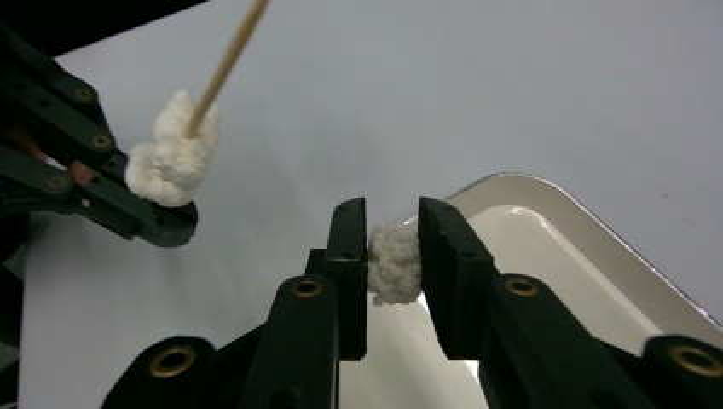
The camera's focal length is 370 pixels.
Q: The spot at pixel 597,261 or the spot at pixel 185,351: which one is farther away from the camera?
A: That would be the spot at pixel 597,261.
Q: The spot at pixel 688,237 or the spot at pixel 289,74: which one is farther away from the camera?
A: That would be the spot at pixel 289,74.
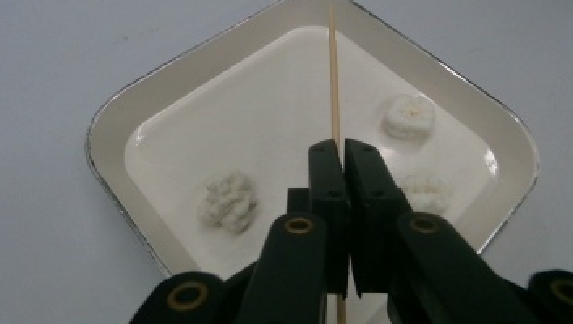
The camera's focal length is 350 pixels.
Q: The spot at pixel 342,261 or the spot at pixel 190,206: which one is farther away from the camera?
A: That would be the spot at pixel 190,206.
Q: The spot at pixel 319,253 or the spot at pixel 407,130: which one is farther away from the camera?
A: That would be the spot at pixel 407,130.
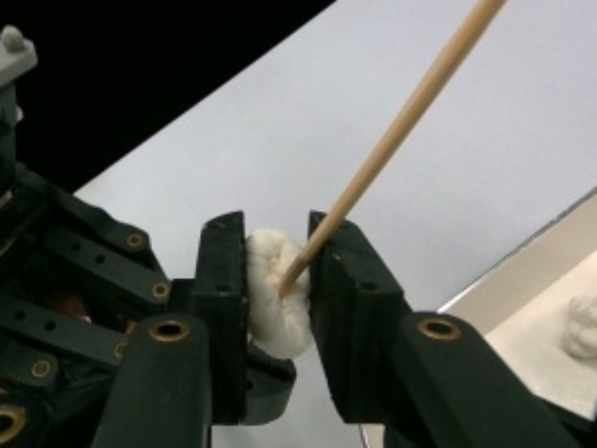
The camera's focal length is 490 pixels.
Q: The spot at pixel 569,217 or the spot at pixel 277,163: which one is farther away from the camera?
A: That would be the spot at pixel 277,163.
Q: The spot at pixel 495,47 or the spot at pixel 47,290: which one is farther away from the camera?
A: That would be the spot at pixel 495,47.
